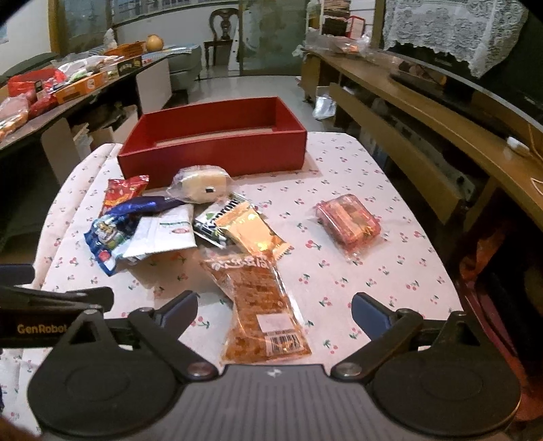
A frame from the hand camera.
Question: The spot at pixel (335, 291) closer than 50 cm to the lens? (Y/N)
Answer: Y

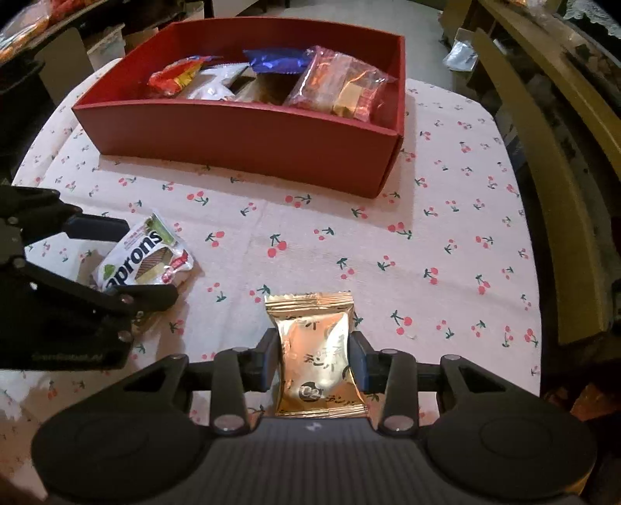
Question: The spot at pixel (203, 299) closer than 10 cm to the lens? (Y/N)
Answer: N

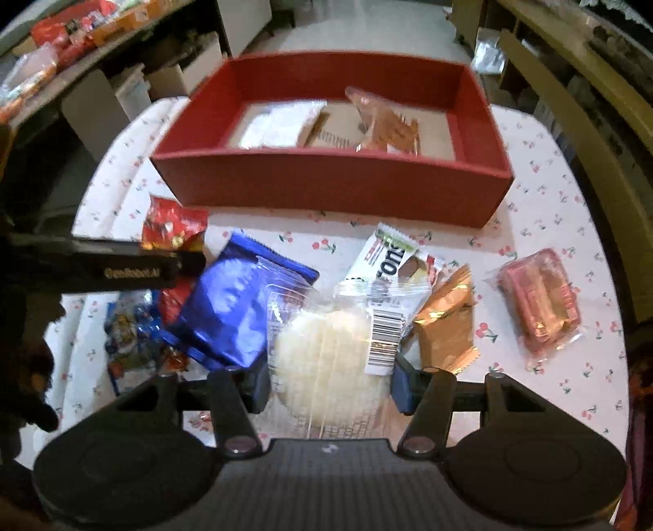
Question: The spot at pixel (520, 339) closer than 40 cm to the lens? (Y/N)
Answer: Y

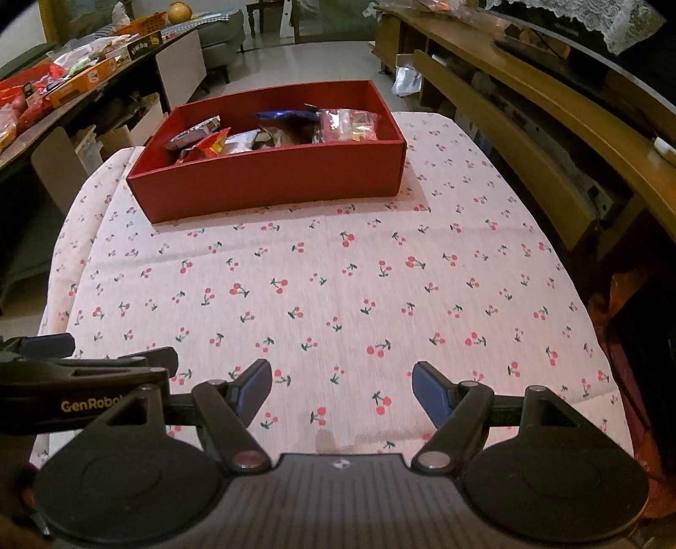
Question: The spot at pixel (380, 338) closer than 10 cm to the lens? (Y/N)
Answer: N

